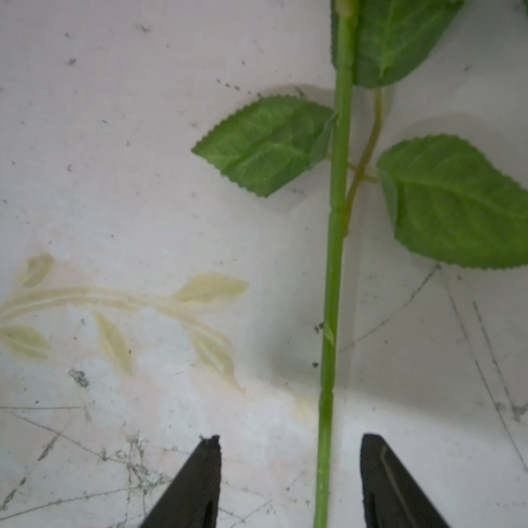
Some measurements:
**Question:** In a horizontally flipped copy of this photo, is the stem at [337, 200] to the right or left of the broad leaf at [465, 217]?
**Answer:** right

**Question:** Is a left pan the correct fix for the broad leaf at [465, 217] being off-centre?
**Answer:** no

